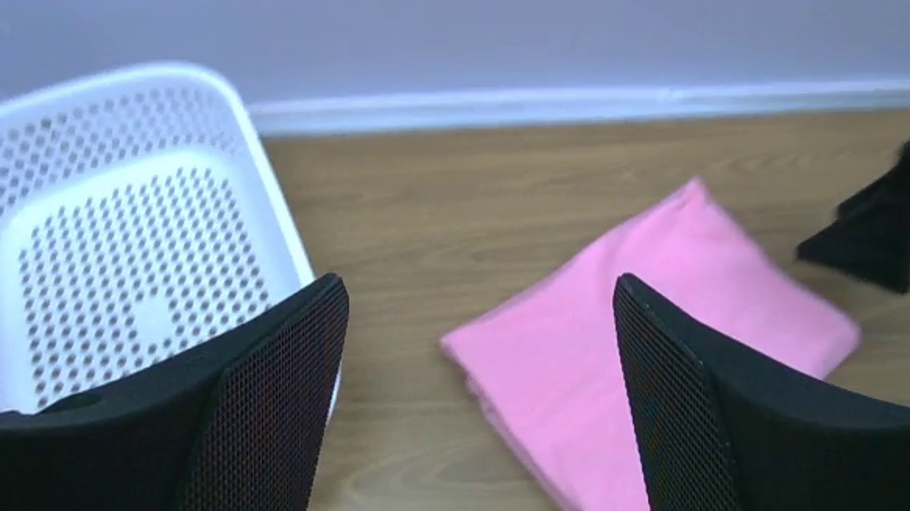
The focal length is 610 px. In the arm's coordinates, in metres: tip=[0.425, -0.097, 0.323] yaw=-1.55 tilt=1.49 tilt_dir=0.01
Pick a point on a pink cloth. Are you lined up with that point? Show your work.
Pink cloth: at (538, 360)
Going straight down, the gripper lands at: (462, 501)
Error right in the picture ≈ 0.055 m
Error up in the picture ≈ 0.098 m
Picture right, in the arm's axes = (cos(yaw), sin(yaw)) = (cos(-1.55), sin(-1.55)) = (0.021, -1.000)
Picture up, in the arm's axes = (-sin(yaw), cos(yaw)) = (1.000, 0.021)
Move = error right × picture right + error up × picture up = 0.055 × (0.021, -1.000) + 0.098 × (1.000, 0.021) = (0.099, -0.053) m
Goal = tip + move = (0.425, -0.097) + (0.099, -0.053) = (0.524, -0.150) m
Distance to move = √(0.099² + (-0.053)²) = 0.112 m
Lined up (within 0.02 m)? 0.112 ≥ 0.02, so no
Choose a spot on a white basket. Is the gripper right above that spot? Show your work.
White basket: at (150, 237)
Going straight down, the gripper lands at: (462, 501)
Error right in the picture ≈ -0.260 m
Error up in the picture ≈ 0.193 m
Picture right, in the arm's axes = (cos(yaw), sin(yaw)) = (cos(-1.55), sin(-1.55)) = (0.021, -1.000)
Picture up, in the arm's axes = (-sin(yaw), cos(yaw)) = (1.000, 0.021)
Move = error right × picture right + error up × picture up = -0.260 × (0.021, -1.000) + 0.193 × (1.000, 0.021) = (0.188, 0.264) m
Goal = tip + move = (0.425, -0.097) + (0.188, 0.264) = (0.613, 0.167) m
Distance to move = √(0.188² + 0.264²) = 0.324 m
Lined up (within 0.02 m)? 0.324 ≥ 0.02, so no
